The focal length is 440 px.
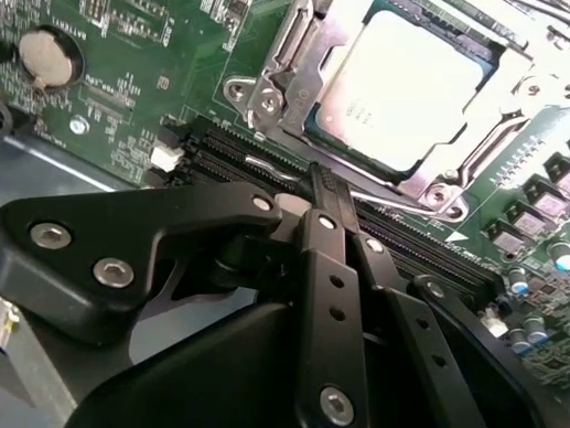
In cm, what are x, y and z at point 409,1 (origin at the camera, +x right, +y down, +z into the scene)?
(3.6, -6.2, 12.7)

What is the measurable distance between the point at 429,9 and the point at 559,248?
10.5cm

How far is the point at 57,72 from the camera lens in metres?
0.16

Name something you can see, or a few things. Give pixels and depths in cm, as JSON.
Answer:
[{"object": "motherboard", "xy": [161, 49], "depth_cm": 15.5}, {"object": "thin square silver-beige cpu", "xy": [409, 85], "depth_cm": 13.8}]

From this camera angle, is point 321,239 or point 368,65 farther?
point 368,65

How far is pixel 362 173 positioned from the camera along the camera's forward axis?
6.35 inches

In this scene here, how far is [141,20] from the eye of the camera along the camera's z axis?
15.1cm

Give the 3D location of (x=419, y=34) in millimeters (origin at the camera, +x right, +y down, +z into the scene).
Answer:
(40, -53, 129)

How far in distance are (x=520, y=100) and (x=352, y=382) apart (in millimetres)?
112

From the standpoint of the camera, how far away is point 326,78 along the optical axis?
0.468 feet

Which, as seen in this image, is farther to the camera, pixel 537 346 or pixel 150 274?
pixel 537 346

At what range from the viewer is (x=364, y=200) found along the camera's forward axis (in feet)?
0.57

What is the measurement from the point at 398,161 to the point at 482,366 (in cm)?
7.6

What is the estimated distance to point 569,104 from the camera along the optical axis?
0.453 ft

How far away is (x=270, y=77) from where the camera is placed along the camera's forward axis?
5.83 inches

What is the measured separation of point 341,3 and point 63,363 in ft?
0.38

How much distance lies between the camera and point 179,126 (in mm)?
157

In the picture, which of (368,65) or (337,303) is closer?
(337,303)
